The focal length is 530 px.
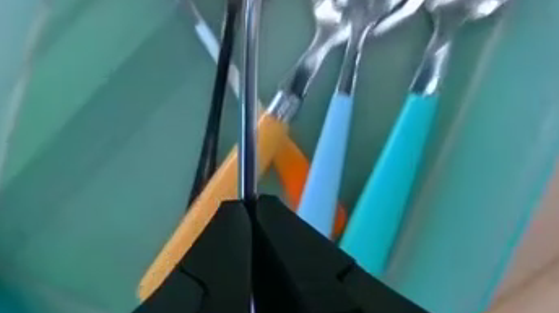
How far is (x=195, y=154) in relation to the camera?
0.211m

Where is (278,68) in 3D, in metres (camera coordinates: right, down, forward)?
(-0.001, -0.034, 0.202)

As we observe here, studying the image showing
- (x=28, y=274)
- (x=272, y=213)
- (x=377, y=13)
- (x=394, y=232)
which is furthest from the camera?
(x=28, y=274)

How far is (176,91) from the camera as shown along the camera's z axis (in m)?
0.207

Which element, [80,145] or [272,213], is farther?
[80,145]

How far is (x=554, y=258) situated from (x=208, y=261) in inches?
6.86

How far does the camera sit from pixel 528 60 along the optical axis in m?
0.198

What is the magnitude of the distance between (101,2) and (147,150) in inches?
2.48

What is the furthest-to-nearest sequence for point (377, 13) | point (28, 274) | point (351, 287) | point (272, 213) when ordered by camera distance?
1. point (28, 274)
2. point (377, 13)
3. point (272, 213)
4. point (351, 287)

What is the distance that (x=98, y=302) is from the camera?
0.226m

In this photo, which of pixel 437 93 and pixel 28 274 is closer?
pixel 437 93

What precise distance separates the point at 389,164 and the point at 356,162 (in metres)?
0.015

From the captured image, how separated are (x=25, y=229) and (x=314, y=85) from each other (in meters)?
0.141

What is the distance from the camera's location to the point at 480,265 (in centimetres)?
21.2

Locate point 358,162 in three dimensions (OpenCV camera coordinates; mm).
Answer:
(29, 2, 208)

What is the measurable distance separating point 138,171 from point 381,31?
10.9 cm

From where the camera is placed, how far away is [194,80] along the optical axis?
20.5cm

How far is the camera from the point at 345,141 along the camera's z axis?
0.654 ft

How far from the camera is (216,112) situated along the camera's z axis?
20.5cm

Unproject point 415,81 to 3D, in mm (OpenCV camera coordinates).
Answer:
(48, -27, 199)

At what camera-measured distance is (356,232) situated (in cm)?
19.8

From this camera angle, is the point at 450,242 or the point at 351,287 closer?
the point at 351,287

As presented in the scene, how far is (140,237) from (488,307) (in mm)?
138
